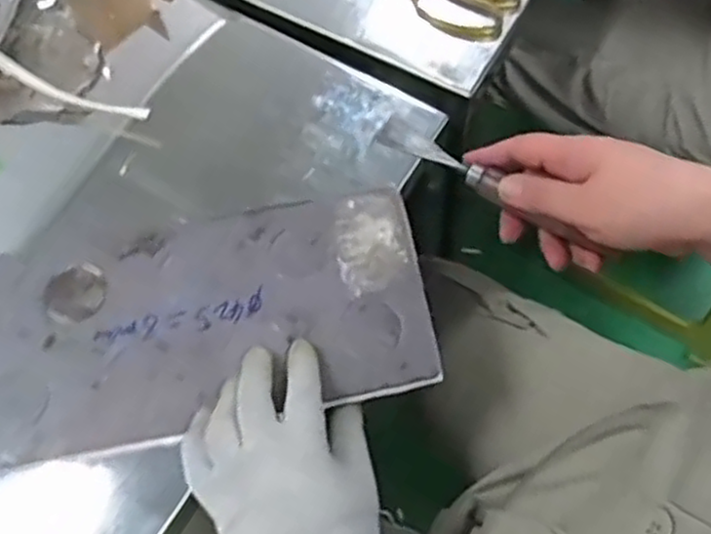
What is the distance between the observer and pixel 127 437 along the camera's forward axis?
485 millimetres

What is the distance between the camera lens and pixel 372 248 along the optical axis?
1.717 feet

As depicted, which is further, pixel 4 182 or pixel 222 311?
pixel 4 182

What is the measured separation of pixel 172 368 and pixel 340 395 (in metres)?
0.114

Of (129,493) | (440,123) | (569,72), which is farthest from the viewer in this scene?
(569,72)

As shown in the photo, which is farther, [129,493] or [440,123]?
[440,123]

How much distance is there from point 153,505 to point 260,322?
129 mm

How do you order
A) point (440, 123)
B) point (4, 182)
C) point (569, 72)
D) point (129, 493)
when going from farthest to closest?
point (4, 182), point (569, 72), point (440, 123), point (129, 493)

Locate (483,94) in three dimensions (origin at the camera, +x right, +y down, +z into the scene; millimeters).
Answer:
(160, -215, 888)

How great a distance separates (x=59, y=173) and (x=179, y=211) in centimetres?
62.9

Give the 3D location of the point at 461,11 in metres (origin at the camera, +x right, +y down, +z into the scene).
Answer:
(0.092, -0.220, 0.612)

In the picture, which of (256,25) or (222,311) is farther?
(256,25)

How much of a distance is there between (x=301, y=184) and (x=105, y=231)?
14.4 centimetres

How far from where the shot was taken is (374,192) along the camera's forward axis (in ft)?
1.781

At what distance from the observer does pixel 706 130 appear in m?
0.715

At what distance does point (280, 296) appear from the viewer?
1.696ft

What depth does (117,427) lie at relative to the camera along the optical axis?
0.488 m

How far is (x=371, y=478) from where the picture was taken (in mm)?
455

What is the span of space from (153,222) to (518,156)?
26.9cm

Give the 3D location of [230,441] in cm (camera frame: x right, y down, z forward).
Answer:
(-7.2, 10.2, 44.4)

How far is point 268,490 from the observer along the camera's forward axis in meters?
0.431

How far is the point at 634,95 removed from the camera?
73.2cm

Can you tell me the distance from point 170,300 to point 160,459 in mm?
104
